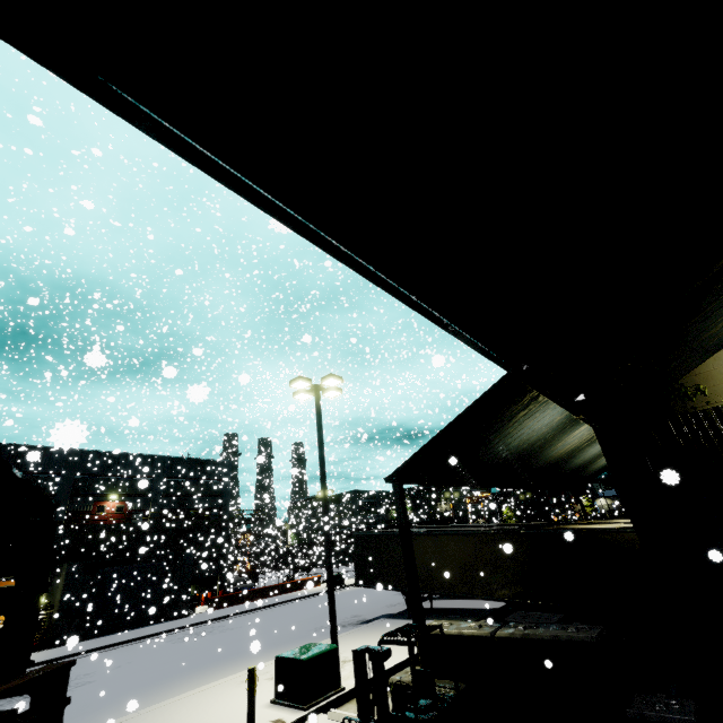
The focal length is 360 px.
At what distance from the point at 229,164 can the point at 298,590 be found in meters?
44.1

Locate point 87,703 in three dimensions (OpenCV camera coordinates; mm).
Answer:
(-9875, 12319, 13031)

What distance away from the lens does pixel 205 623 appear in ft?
86.4

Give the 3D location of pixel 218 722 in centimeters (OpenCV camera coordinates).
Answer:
(-371, 938, 939)

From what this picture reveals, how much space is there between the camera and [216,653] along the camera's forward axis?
17.7 m

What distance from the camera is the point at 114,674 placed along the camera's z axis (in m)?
16.3

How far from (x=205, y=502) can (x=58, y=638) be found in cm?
1849

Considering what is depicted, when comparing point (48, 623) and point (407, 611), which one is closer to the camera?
point (407, 611)

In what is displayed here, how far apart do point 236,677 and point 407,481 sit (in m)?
9.38

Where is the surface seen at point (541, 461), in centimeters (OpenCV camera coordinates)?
(853, 473, 1711)

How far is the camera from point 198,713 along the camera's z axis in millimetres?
10125

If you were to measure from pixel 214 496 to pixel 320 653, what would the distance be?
122ft

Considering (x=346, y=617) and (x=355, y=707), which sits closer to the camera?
(x=355, y=707)

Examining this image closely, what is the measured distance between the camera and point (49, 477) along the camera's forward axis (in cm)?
3262

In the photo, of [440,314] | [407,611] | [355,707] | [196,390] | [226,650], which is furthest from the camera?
[407,611]

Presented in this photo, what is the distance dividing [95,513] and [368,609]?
27500 mm

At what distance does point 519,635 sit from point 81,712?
1498 centimetres

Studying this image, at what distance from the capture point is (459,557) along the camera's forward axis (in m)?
17.3

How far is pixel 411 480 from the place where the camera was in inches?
467

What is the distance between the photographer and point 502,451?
13.6m

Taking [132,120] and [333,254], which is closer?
[132,120]

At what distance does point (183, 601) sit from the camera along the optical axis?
29609mm

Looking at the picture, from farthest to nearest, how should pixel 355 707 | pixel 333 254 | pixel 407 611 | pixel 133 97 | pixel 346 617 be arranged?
pixel 346 617, pixel 407 611, pixel 355 707, pixel 333 254, pixel 133 97
